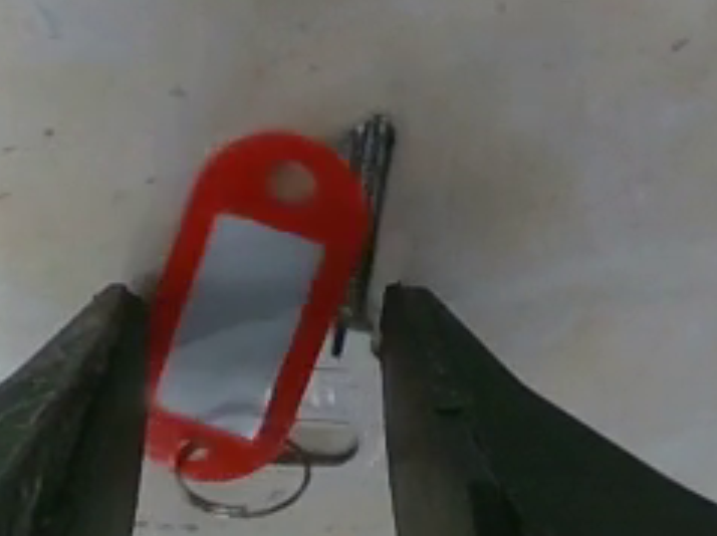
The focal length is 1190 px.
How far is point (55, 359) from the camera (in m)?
0.11
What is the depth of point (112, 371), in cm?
11.7
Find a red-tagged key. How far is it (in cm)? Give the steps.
Location: (263, 257)
Edge pixels: (165, 274), (324, 337)
Size in pixels = sqrt((324 - 165)**2 + (337 - 274)**2) = 171 px
True size ~ 2.2 cm
Depth = focal length * true size / size in pixels = 1190 * 2.2 / 171 = 15.3 cm
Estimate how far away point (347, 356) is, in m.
0.16
